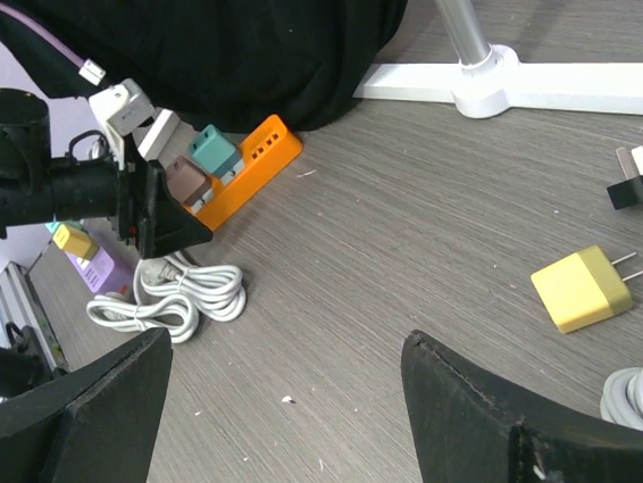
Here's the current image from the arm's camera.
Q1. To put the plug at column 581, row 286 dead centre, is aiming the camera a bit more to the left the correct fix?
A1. no

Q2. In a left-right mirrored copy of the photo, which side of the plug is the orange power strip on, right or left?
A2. right

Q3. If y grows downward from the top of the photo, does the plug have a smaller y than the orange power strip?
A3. no

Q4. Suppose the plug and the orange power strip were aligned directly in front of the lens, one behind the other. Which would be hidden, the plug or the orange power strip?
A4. the orange power strip

